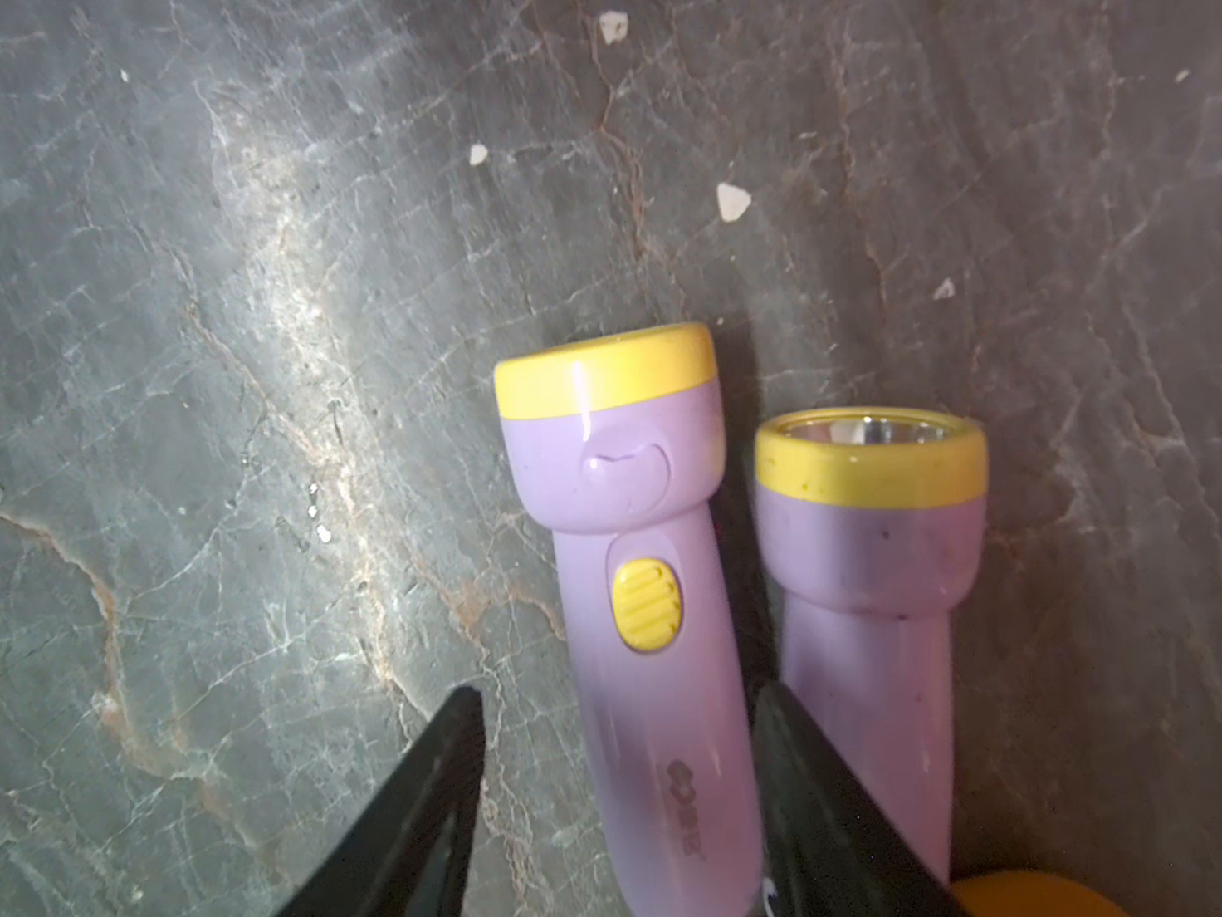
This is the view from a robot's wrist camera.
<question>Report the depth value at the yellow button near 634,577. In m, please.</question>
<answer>0.105 m.</answer>
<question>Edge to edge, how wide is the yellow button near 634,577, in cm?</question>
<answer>1.3 cm.</answer>
